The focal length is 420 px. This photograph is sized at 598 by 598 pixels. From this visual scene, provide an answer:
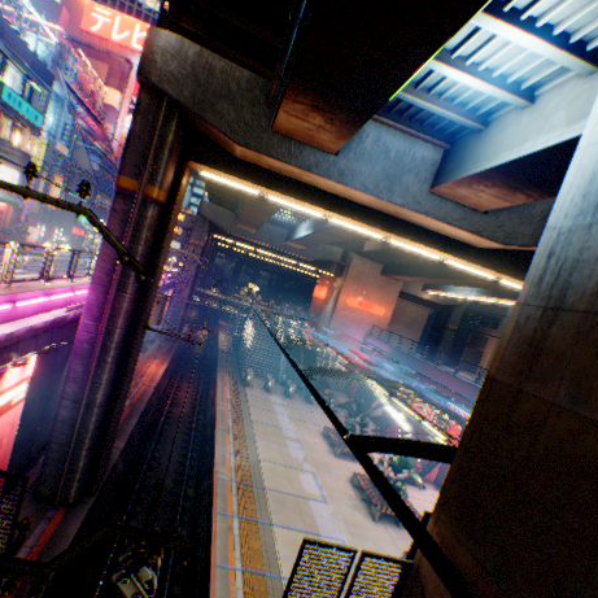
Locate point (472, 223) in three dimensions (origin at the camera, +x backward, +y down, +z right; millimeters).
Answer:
(-14558, -2416, 5734)

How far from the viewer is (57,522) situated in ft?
40.6

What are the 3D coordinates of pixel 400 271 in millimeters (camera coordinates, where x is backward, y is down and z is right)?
(-42310, -2466, 9868)

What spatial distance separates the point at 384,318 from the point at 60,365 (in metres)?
37.8

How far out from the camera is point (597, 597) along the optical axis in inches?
202

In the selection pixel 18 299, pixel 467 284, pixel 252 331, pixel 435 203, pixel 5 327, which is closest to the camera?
pixel 5 327

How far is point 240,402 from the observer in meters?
31.1

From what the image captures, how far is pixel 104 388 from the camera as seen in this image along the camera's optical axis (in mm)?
13338

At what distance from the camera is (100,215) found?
46.6 meters

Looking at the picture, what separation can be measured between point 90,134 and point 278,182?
153 feet

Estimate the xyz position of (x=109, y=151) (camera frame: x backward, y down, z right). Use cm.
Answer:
(-5663, -1971, -2576)

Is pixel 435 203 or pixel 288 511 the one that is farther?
pixel 288 511

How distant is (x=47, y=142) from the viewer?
31053mm

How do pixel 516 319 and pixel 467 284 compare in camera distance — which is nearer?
pixel 516 319

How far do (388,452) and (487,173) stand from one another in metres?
7.62

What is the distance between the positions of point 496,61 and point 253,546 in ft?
53.1

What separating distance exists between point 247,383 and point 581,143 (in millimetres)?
31350

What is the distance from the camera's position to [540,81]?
10.1 m

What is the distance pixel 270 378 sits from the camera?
3654 cm

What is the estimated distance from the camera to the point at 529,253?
655 inches

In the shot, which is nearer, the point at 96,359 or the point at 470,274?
the point at 96,359

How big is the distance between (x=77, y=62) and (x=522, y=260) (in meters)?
50.2

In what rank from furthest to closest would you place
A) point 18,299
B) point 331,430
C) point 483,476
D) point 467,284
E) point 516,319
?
point 467,284
point 331,430
point 18,299
point 516,319
point 483,476
